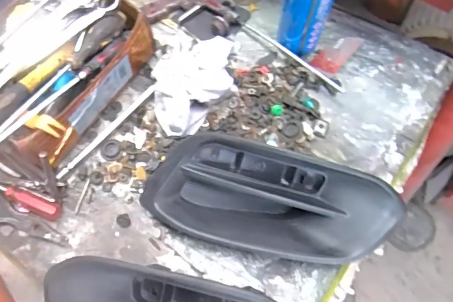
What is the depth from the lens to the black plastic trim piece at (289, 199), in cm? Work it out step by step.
Opposite edges: (153, 172), (391, 231)
True span across the line of sight ≈ 30.8 cm
Apparent span = √((391 − 153)² + (231 − 172)²) = 245 px
Focal length ≈ 400 px
Distance = focal length × true span / apparent span = 400 × 30.8 / 245 = 50.3 cm
